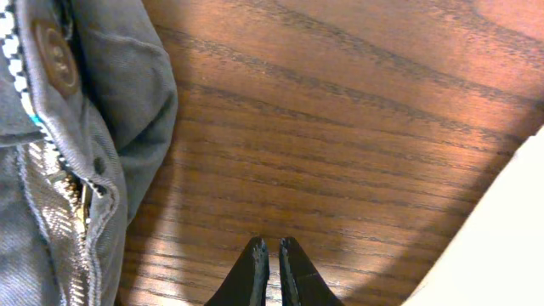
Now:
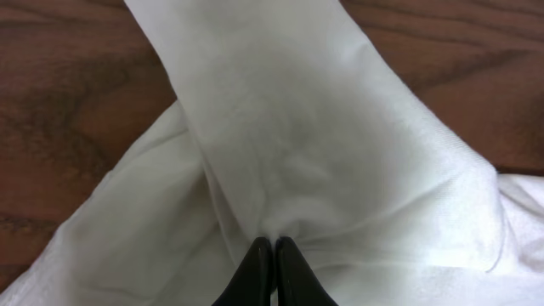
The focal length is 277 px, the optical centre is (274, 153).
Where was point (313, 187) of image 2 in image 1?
out of view
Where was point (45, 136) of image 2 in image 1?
out of view
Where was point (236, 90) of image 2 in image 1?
out of view
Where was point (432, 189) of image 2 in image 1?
out of view
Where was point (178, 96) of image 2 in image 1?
out of view
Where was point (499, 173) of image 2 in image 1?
out of view
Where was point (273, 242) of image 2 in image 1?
moved
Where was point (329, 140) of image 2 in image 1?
out of view
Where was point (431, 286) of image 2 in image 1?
out of view
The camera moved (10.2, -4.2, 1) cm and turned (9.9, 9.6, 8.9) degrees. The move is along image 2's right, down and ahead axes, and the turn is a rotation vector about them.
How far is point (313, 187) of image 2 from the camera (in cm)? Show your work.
Same point in image 1: out of view, so can't triangulate
Depth ≈ 10.6 cm
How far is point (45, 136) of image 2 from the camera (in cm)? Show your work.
Same point in image 1: out of view, so can't triangulate
Depth ≈ 9.8 cm
